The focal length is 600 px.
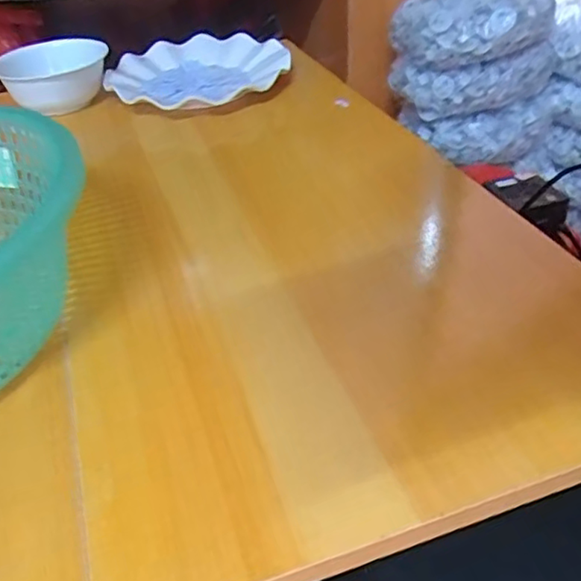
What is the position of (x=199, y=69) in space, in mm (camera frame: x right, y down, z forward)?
(-100, -243, 637)

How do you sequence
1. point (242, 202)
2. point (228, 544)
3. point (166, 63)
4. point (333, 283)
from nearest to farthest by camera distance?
point (228, 544) < point (333, 283) < point (242, 202) < point (166, 63)

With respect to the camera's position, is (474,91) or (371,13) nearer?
(474,91)

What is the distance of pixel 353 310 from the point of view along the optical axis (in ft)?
1.123

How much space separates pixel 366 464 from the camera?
0.877ft

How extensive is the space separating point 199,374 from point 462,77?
0.721 meters

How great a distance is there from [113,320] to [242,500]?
0.139 meters

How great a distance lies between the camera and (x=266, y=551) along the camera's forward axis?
0.240 metres

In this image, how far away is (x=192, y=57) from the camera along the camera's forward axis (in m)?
0.654

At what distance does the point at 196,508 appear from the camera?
0.256 metres

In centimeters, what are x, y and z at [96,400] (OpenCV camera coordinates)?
(-9.6, 5.4, 29.6)

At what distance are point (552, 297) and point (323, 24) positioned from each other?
34.92 inches

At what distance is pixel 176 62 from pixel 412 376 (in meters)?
0.493

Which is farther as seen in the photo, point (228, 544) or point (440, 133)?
point (440, 133)

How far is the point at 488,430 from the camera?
283mm

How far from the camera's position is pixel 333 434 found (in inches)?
11.15

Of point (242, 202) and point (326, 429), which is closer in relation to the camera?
point (326, 429)

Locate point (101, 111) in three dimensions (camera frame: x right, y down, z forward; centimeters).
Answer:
(-19.6, -18.6, 59.8)

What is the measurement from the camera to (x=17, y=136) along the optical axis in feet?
1.172

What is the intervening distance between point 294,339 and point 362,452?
0.254ft

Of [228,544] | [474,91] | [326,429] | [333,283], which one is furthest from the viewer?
[474,91]

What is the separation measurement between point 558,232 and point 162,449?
24.72 inches

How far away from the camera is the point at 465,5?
0.841 m
